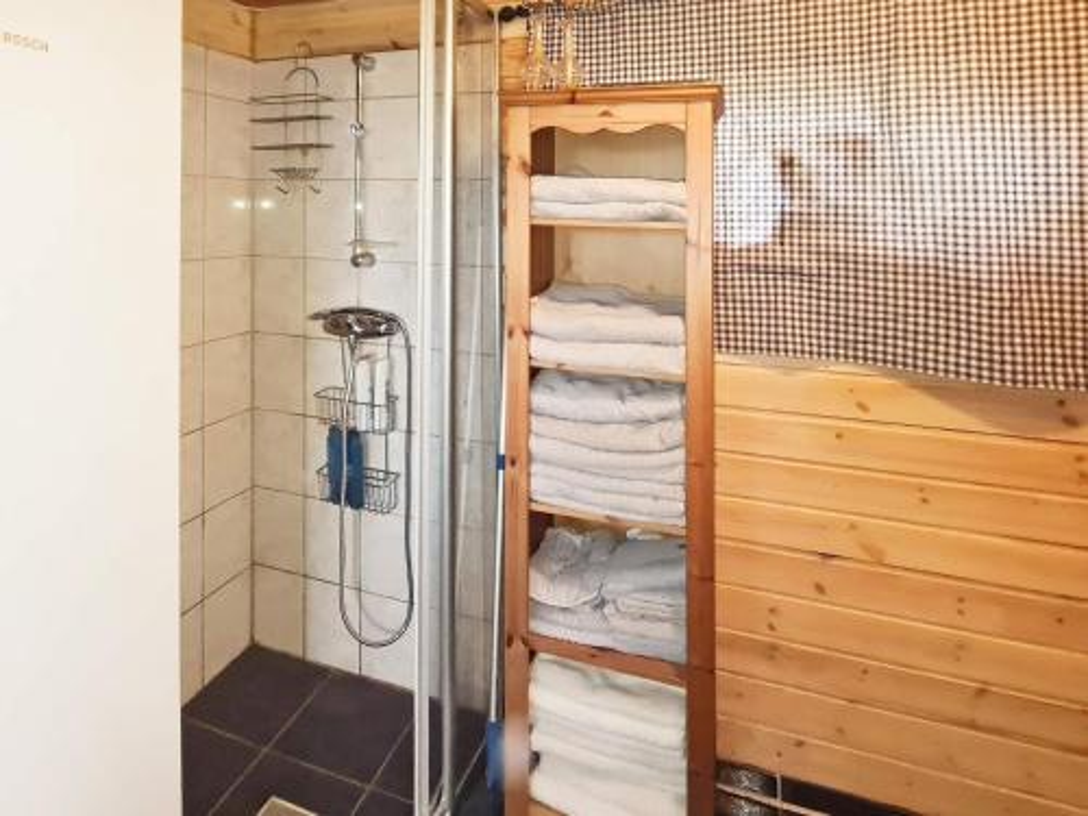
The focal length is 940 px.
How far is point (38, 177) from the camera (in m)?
1.284
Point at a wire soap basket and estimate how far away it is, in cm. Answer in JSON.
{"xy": [294, 127], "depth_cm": 260.7}
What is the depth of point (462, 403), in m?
2.137
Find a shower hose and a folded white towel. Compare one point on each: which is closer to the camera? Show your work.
Shower hose: pixel (344, 416), depth ≈ 256.9 cm
Folded white towel: pixel (610, 460), depth ≈ 202.6 cm
Depths: 202.6 < 256.9
Closer: folded white towel
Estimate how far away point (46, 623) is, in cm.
133.2
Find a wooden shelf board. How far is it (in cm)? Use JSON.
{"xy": [610, 660], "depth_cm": 207.5}
